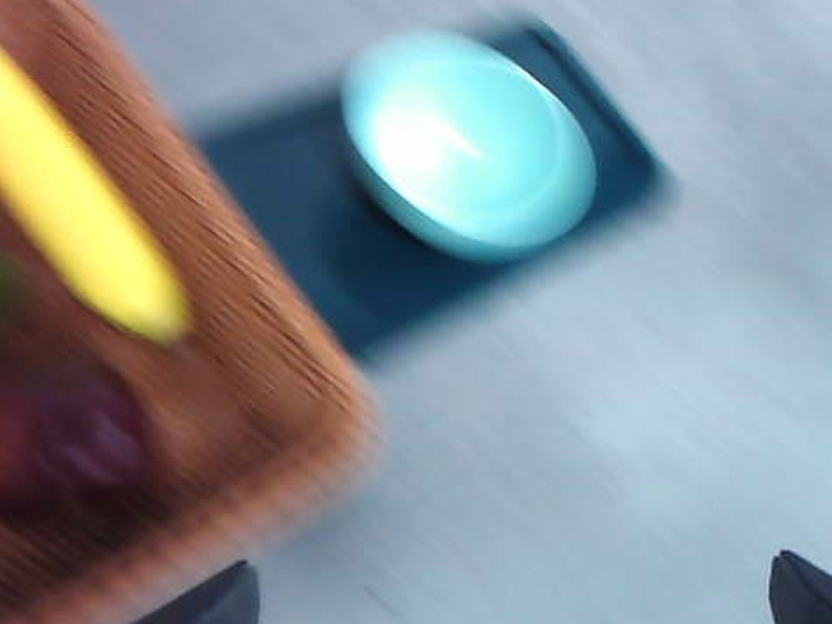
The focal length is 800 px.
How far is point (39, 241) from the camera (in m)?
0.35
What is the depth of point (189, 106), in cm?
43.7
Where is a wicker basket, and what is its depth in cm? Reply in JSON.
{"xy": [261, 408], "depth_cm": 36.7}
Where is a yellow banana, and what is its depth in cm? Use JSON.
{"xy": [50, 180], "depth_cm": 34.4}
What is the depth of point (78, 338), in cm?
36.3
